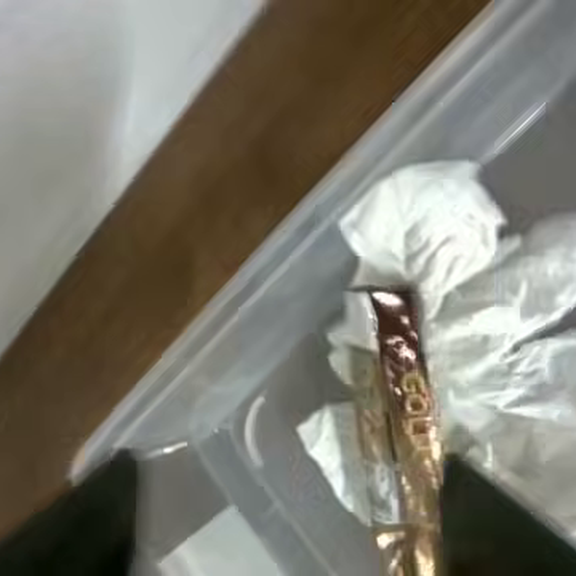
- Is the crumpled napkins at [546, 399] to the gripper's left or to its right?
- Right
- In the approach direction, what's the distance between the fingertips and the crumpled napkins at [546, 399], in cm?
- Approximately 11 centimeters
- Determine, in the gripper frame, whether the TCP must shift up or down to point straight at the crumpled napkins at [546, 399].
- Down
